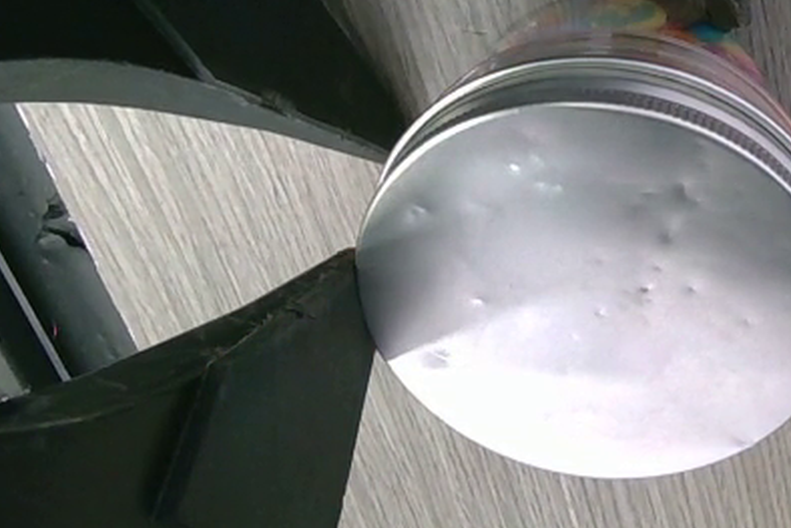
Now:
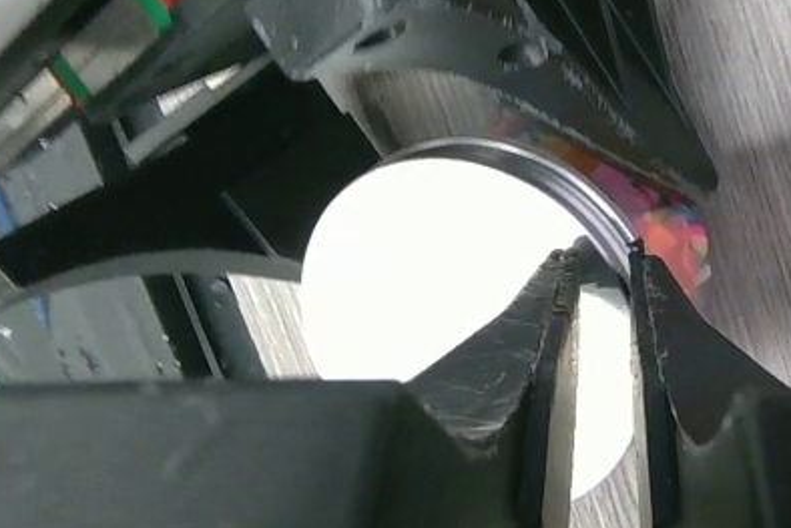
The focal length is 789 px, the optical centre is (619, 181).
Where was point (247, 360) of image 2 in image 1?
[93, 329]
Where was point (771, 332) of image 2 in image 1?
hidden
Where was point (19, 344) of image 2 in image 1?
out of view
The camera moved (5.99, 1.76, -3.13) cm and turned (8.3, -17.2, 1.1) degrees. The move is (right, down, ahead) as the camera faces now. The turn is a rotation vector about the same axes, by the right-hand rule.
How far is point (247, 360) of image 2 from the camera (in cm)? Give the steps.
In image 1: (93, 329)
Lens distortion: small
Corrected for the turn = (93, 329) rotated by (-8.3, 17.2, -1.1) degrees = (377, 430)
Parallax in x = 377 - 247 = 130 px
Pixels from centre = 377 - 619 = -242 px
Depth = (focal length × move right - pixels from centre × move ahead) / parallax = (789 × 5.99 - (-242) × (-3.13)) / 130 = (4726.11 - 757.46) / 130 = 3968.65 / 130 = 30.5 cm
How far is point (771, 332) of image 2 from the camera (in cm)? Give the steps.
In image 1: hidden, so can't triangulate
Estimated depth ≈ 21.4 cm
